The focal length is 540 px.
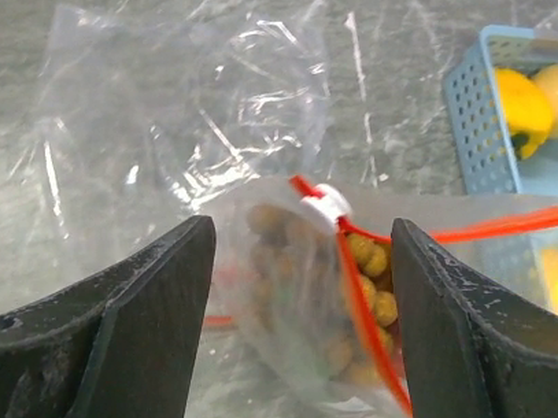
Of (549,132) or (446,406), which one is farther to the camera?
(549,132)

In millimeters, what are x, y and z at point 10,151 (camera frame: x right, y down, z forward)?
(-196, -43, 405)

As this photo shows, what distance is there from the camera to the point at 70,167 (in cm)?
41.3

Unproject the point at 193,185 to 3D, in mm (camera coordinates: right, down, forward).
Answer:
(-67, -19, 434)

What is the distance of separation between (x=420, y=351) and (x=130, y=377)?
2.30 inches

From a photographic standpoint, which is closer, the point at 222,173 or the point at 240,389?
the point at 240,389

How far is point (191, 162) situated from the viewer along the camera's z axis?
0.44m

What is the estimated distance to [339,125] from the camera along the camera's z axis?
483mm

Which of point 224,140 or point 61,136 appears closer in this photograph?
point 61,136

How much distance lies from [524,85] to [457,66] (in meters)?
0.07

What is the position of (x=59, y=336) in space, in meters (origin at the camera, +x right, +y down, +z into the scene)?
(-0.028, 0.016, 0.073)

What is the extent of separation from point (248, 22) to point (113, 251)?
0.24 metres

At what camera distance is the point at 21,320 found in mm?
81

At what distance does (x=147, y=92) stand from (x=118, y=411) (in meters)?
0.39

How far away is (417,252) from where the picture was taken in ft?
0.41

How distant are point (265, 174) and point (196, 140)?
0.206 ft

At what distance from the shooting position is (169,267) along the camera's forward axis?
0.11m

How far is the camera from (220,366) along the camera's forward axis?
15.85 inches

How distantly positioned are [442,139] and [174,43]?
0.868 feet

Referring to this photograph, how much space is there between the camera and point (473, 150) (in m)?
0.48

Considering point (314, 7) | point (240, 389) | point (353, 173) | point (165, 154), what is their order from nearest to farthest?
point (240, 389), point (165, 154), point (353, 173), point (314, 7)

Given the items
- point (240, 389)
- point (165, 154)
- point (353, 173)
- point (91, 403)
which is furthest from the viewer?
point (353, 173)

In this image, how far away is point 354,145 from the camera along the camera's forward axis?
48.2 cm
